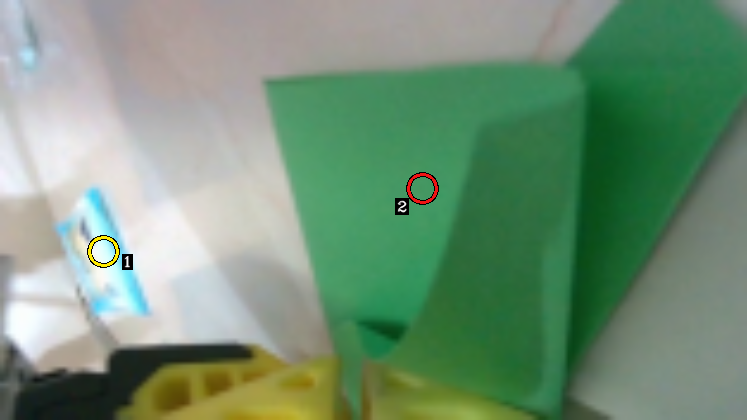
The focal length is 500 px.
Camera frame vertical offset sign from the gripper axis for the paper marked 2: Up
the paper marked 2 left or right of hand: Right
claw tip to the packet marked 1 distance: 31 centimeters
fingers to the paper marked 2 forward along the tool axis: 1 centimeter
